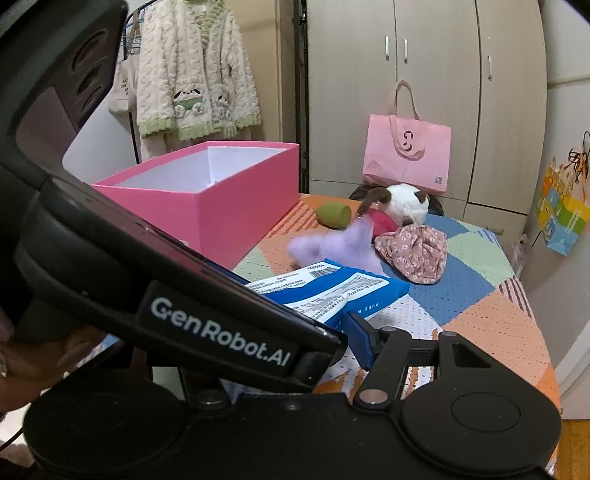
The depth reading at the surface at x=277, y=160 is 38.1 centimeters.
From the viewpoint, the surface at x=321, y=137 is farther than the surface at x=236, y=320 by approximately 98.9 centimeters.
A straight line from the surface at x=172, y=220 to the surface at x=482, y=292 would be 35.8 centimeters long.
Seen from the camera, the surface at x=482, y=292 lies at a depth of 27.0 centimeters.
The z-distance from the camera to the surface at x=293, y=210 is 47.8 centimeters.
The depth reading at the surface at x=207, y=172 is 54.2 centimeters.
